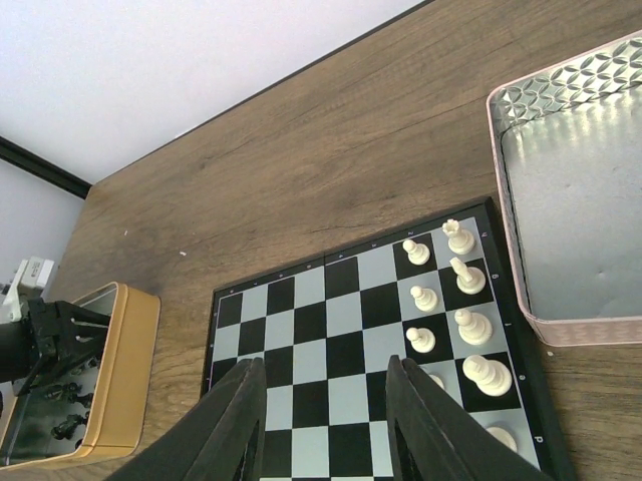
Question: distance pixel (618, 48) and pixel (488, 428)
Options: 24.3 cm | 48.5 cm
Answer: 24.3 cm

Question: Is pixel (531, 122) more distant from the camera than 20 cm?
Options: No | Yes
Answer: Yes

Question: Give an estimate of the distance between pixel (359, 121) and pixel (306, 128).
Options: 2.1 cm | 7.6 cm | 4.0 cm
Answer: 7.6 cm

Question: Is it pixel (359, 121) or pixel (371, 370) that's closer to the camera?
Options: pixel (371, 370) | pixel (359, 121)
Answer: pixel (371, 370)

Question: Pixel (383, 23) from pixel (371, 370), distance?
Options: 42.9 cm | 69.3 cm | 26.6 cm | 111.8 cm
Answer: 42.9 cm

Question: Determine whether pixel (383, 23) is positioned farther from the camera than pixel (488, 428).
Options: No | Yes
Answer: Yes

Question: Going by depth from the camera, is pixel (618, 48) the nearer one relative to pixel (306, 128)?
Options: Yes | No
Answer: Yes

